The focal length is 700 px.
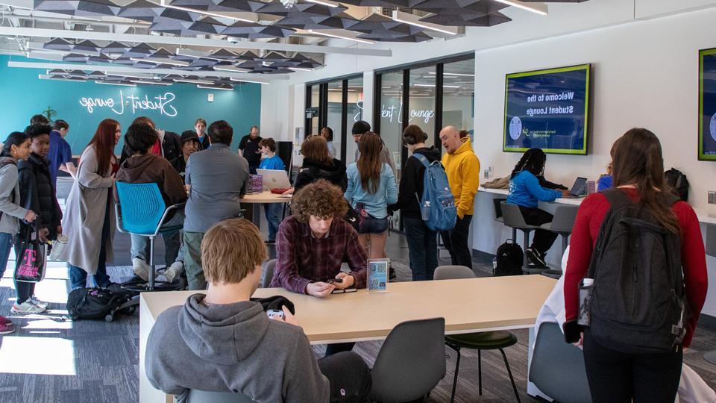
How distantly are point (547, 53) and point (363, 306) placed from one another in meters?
5.58

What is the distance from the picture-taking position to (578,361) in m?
2.97

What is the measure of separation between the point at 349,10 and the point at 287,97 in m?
8.42

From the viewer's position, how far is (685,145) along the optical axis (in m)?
6.22

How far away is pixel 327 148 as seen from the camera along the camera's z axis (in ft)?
19.3

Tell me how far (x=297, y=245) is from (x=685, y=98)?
4357 millimetres

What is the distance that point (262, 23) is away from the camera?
8.84 meters

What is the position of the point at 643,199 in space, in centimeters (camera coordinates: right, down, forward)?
(98, -1, 240)

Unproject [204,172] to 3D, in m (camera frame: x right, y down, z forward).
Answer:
(-1.18, -0.23, 5.38)

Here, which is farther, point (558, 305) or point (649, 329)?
point (558, 305)

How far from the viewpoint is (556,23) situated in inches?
298

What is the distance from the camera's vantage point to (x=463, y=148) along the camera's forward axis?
22.4 ft

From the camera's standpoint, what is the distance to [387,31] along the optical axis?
888 centimetres

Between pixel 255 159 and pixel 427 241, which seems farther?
pixel 255 159

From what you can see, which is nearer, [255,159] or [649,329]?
[649,329]

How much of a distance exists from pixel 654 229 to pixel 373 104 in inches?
386

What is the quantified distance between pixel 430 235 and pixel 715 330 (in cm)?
249

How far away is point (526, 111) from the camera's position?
320 inches

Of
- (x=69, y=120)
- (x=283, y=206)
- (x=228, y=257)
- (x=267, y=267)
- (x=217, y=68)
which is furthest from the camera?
(x=69, y=120)

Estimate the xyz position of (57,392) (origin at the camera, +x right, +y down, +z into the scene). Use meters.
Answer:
(-1.71, 1.09, 3.97)

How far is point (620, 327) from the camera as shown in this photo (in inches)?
92.1

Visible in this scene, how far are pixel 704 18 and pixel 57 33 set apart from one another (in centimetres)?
788

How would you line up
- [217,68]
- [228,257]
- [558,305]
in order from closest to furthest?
1. [228,257]
2. [558,305]
3. [217,68]
